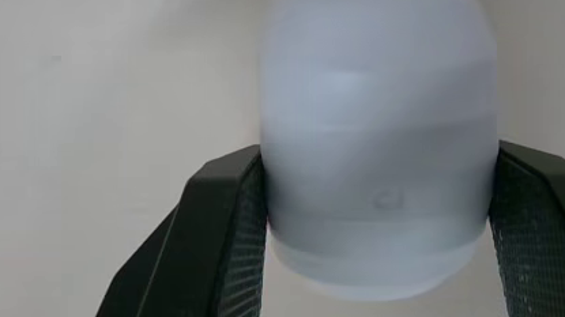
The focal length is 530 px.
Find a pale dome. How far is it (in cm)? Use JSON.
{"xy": [377, 93], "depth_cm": 7.7}
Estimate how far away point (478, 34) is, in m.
0.083
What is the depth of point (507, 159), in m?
0.087
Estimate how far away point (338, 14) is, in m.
0.079
